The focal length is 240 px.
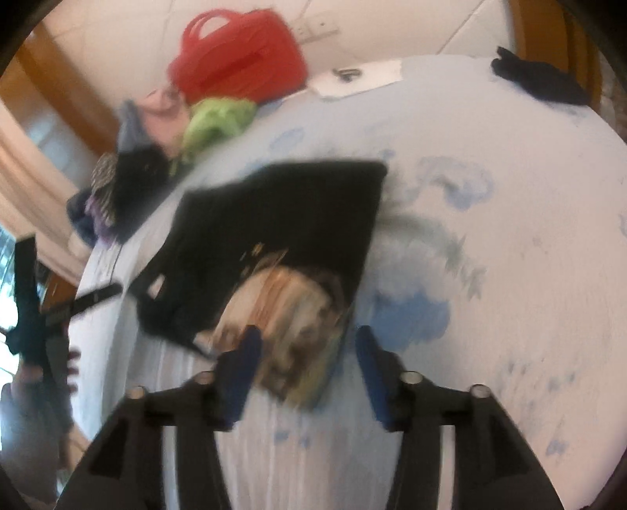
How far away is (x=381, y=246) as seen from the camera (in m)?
0.192

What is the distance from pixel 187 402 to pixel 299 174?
21.5 centimetres

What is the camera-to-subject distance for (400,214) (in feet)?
0.652

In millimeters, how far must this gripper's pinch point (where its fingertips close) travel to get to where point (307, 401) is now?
64

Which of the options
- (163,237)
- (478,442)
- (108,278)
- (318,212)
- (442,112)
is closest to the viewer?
(478,442)

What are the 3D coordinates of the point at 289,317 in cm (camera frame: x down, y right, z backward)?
(3.5, -1.4, -16.4)

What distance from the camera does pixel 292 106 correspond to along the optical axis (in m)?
0.397

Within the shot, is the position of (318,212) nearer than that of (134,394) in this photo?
No

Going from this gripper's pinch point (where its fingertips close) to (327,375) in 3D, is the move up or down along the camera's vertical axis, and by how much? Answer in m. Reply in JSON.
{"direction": "down", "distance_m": 0.039}

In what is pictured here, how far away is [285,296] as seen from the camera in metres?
0.170

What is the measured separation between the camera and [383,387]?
7.5 centimetres

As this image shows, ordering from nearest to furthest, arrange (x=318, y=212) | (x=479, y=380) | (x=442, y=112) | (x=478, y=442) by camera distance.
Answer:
(x=478, y=442) < (x=479, y=380) < (x=318, y=212) < (x=442, y=112)

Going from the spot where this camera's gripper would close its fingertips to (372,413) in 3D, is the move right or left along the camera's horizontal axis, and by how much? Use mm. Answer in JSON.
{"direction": "right", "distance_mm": 40}

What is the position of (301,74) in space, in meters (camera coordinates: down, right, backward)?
(-0.406, -0.018, -0.392)

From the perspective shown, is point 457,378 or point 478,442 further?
point 457,378

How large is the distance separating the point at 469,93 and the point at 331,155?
274 mm

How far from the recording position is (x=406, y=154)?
0.230 meters

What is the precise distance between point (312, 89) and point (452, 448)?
0.581 metres

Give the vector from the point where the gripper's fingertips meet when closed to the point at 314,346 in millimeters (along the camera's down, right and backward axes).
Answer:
(17, 2, -29)

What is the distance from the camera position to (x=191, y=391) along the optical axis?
0.227 feet

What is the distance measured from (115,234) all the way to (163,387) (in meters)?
0.402

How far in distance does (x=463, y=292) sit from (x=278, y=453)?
0.596 ft

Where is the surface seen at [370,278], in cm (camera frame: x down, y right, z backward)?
(0.9, 4.6, -18.3)

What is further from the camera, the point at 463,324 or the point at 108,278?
the point at 108,278

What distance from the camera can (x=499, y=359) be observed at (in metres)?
0.117

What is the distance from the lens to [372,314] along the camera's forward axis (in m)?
0.169
